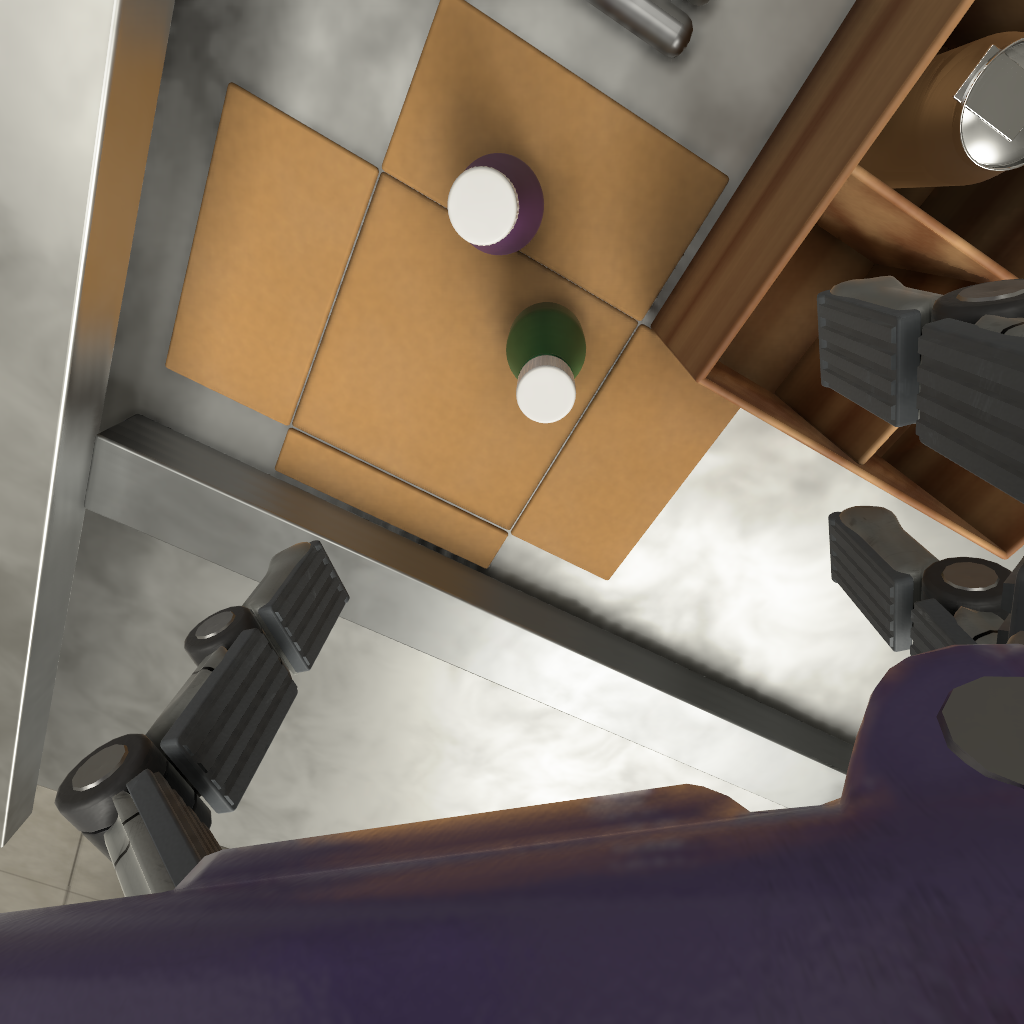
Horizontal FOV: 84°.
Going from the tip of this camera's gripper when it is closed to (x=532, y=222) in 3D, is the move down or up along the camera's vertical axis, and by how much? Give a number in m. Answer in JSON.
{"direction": "up", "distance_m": 0.116}

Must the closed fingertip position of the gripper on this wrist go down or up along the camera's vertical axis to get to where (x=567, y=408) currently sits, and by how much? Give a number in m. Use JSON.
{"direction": "up", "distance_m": 0.039}

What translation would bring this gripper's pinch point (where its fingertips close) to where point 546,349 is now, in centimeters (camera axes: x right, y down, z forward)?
(0.1, -6.6, 8.1)

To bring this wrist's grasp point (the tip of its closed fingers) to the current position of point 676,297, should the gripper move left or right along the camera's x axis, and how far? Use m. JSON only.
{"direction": "right", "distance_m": 0.064}

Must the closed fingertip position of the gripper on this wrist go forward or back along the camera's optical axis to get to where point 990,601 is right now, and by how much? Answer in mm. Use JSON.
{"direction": "back", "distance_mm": 43}

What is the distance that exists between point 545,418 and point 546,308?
0.077m

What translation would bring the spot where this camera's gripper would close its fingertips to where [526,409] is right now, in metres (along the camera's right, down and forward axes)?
(-0.007, -0.038, 0.063)

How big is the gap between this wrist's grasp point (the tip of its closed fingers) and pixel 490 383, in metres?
0.172

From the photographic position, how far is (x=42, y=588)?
1.027 feet

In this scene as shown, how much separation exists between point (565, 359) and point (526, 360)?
16 mm

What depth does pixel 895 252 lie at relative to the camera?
0.734ft

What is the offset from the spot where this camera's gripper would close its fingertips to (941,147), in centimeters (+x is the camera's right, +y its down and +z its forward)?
(12.2, -11.5, 3.1)

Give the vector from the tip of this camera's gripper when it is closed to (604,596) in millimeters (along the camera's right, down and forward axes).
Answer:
(47, 54, 219)

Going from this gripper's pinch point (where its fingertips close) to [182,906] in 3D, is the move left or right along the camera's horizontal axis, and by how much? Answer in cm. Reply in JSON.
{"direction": "left", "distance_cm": 3.3}

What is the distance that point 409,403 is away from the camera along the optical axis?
1.016 ft

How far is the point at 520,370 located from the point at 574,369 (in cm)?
3.0

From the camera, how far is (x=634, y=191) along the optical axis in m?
0.254

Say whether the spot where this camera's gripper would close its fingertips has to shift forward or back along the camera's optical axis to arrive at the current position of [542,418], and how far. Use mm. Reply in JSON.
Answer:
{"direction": "forward", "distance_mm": 64}

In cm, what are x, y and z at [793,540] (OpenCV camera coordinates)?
(16.8, 1.7, 33.9)

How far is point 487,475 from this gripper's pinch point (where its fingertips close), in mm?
184
